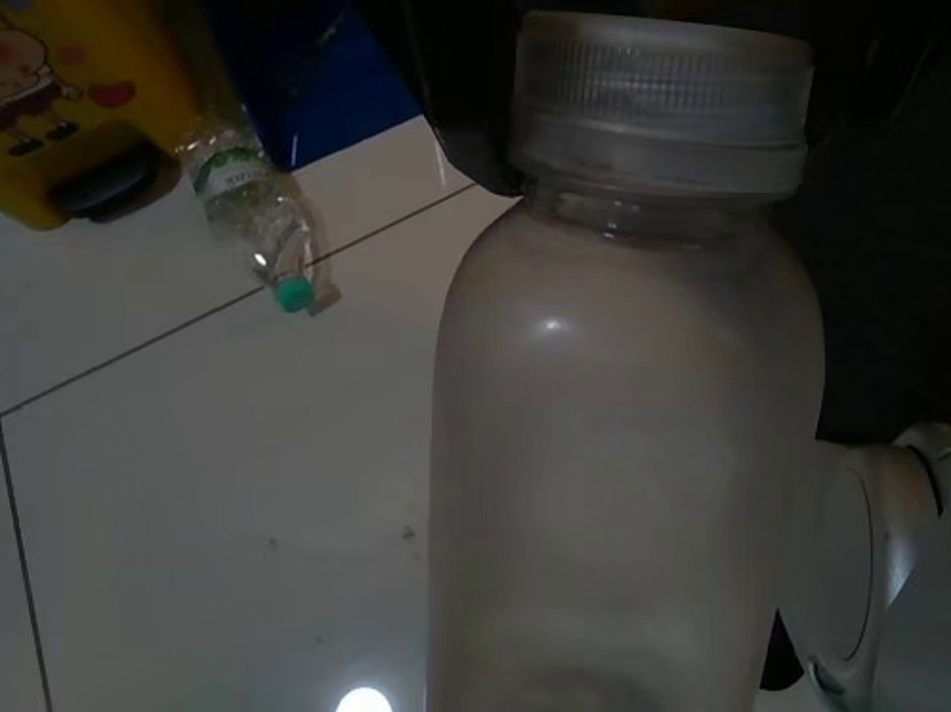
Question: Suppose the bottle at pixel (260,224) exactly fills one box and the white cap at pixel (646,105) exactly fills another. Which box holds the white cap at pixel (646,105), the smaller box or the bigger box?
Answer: the smaller box

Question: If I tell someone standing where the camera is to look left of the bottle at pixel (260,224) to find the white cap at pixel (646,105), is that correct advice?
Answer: no

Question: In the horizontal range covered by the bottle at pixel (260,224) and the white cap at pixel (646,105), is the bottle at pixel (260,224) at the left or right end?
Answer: left

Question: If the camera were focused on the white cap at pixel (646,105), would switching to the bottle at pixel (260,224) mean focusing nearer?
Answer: no

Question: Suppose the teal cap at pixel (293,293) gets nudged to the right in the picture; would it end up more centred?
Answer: yes

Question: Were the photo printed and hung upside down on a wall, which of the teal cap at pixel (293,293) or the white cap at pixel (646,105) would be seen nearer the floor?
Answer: the white cap

